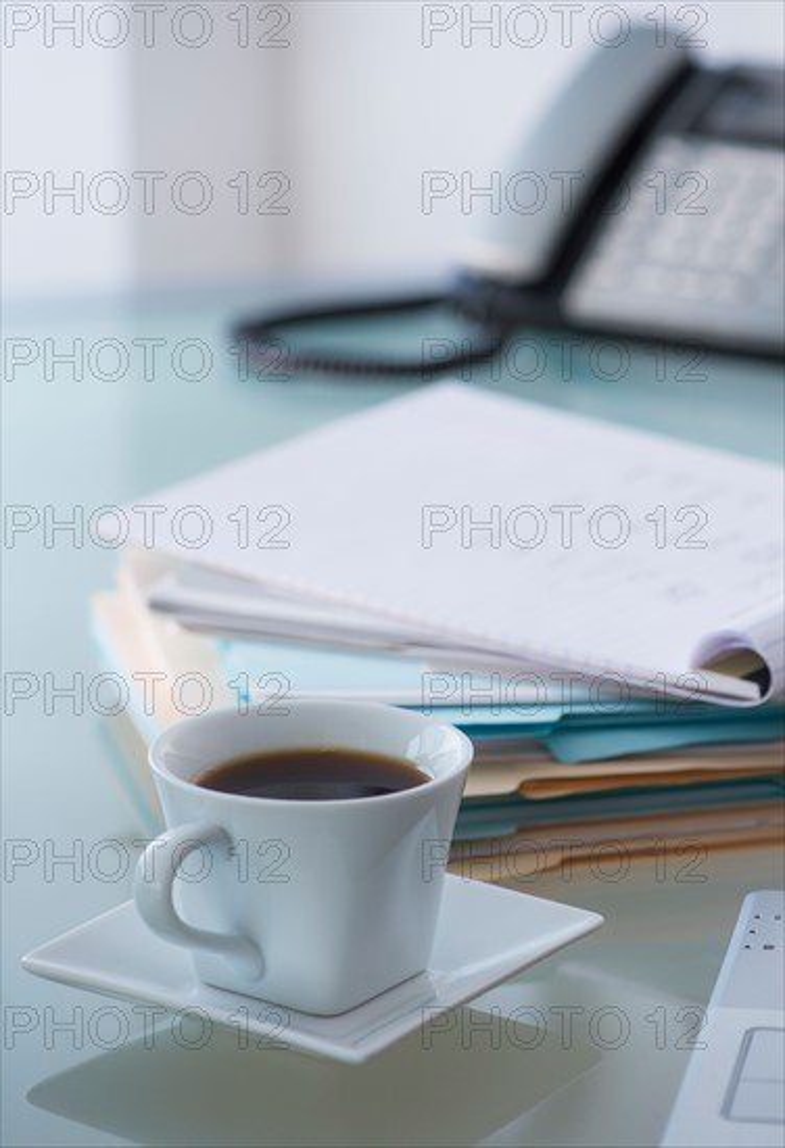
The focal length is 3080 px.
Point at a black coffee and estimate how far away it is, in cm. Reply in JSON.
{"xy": [314, 775], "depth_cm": 86.5}
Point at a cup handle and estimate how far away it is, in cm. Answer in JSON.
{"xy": [163, 904], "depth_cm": 81.9}
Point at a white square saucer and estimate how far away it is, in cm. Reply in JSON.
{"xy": [349, 1036], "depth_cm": 80.7}
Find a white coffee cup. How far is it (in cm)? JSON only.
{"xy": [301, 858], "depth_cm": 81.2}
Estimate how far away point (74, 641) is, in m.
1.139
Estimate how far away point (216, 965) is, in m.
0.831
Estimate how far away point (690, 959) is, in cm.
89.0
